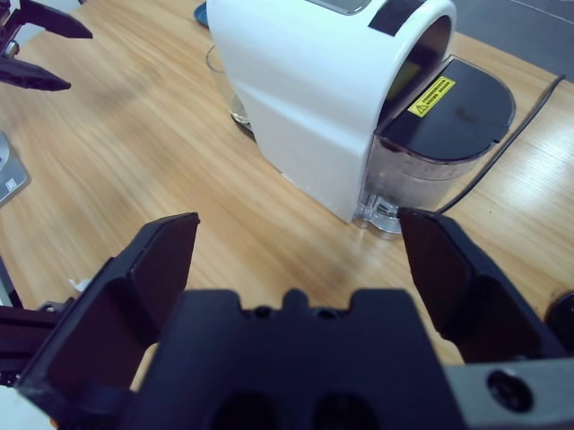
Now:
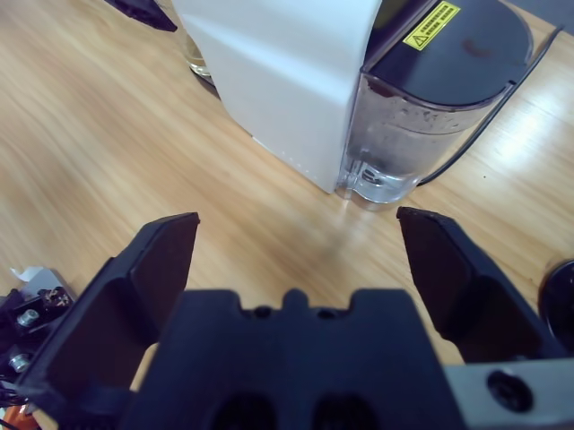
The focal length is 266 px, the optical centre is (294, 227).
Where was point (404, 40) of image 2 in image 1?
[409, 109]
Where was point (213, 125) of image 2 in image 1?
[248, 163]
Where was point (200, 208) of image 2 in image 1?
[233, 231]
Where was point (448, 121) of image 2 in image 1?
[444, 171]
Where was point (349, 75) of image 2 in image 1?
[365, 135]
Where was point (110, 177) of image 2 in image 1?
[160, 205]
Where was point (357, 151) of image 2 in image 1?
[372, 187]
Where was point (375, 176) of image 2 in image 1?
[388, 210]
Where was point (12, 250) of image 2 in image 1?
[71, 264]
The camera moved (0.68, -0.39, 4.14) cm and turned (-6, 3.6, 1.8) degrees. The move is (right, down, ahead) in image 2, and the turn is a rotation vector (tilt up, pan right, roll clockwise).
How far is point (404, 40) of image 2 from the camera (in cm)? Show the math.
In image 1: (409, 109)
Lens distortion: small
Without the rotation = (409, 109) rotated by (6, -3.6, -1.8) degrees = (391, 74)
Disparity in y = 74 - 40 = 34 px
Pixels from centre = 74 - 227 = -153 px
Depth = (focal length * move down - pixels from centre * move ahead) / disparity = (266 * (-0.39) - (-153) * 4.14) / 34 = (-103.74 - (-633.42)) / 34 = 529.68 / 34 = 15.6 cm
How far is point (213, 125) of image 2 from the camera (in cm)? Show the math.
In image 1: (248, 163)
Lens distortion: small
Without the rotation = (248, 163) rotated by (6, -3.6, -1.8) degrees = (226, 133)
Disparity in x = 226 - 213 = 13 px
Pixels from centre = 226 - 294 = -68 px
Depth = (focal length * move right - pixels from centre * move ahead) / disparity = (266 * 0.68 - (-68) * 4.14) / 13 = (180.88 - (-281.52)) / 13 = 462.4 / 13 = 35.6 cm
